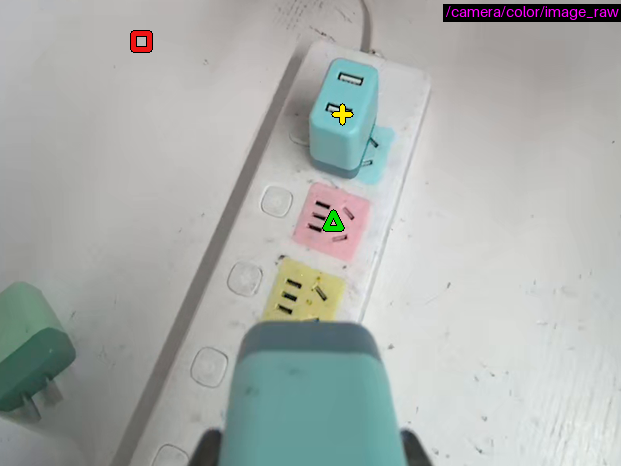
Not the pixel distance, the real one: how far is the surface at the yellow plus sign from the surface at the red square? Approx. 7.4 inches
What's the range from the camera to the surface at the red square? Approx. 14.2 inches
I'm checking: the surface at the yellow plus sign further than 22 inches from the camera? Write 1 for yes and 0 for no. 0
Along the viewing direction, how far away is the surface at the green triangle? Approx. 11.2 inches
